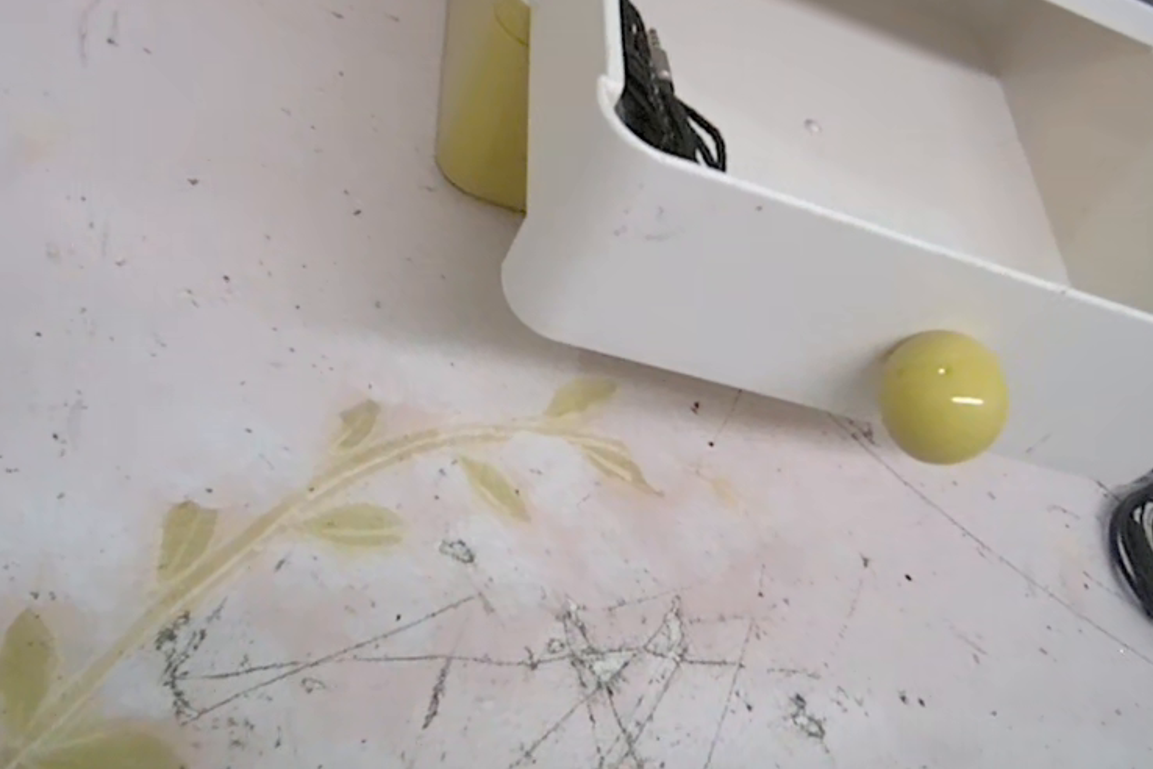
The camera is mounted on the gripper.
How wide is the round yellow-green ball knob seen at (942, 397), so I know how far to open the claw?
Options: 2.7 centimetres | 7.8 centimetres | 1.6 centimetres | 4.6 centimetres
2.7 centimetres

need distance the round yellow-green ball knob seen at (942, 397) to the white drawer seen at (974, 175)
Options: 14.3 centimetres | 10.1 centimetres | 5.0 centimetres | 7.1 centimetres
14.3 centimetres

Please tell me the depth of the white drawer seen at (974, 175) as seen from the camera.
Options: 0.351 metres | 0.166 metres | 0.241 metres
0.351 metres

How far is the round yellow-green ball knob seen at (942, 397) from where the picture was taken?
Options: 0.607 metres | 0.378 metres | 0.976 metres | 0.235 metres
0.235 metres

